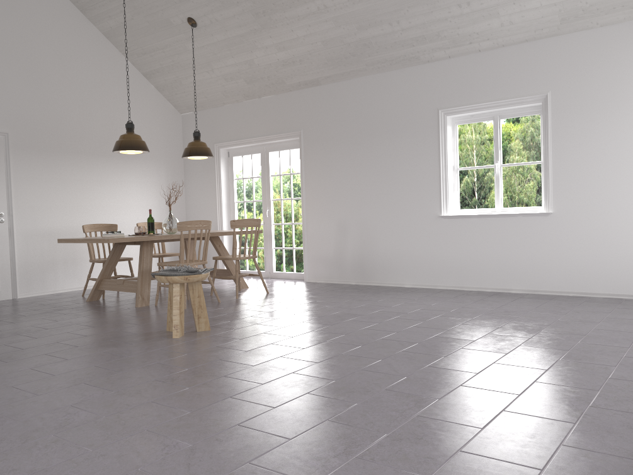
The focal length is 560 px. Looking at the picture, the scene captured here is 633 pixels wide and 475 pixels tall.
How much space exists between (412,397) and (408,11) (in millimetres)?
4590

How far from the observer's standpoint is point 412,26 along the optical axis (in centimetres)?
613

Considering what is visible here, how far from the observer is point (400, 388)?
2.86 metres

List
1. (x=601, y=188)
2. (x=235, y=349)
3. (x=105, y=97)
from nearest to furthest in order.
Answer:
(x=235, y=349) < (x=601, y=188) < (x=105, y=97)

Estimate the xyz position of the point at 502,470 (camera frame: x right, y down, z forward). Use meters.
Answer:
(0.64, 0.80, 1.93)

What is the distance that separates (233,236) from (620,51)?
436 centimetres

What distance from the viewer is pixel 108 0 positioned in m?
7.36

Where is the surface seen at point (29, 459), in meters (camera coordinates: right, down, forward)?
(-1.11, 0.85, 2.15)

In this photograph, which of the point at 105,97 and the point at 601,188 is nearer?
the point at 601,188

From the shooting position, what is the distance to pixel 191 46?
761cm

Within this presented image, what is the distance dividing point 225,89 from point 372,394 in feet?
20.9

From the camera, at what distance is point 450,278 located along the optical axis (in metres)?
6.48

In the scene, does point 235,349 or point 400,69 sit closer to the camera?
point 235,349

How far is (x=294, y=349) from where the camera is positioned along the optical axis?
12.5 ft

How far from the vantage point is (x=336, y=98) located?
24.0ft

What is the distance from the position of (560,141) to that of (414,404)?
4.08 meters

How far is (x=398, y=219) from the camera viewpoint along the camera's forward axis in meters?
6.85

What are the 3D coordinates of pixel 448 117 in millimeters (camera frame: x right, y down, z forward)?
(1528, -1396, 6478)

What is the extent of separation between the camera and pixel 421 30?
6140mm

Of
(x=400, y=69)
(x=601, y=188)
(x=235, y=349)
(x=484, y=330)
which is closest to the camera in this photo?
(x=235, y=349)

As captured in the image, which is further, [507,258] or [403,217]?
[403,217]

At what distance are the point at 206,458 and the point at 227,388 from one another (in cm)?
86

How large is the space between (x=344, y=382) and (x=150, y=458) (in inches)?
46.4
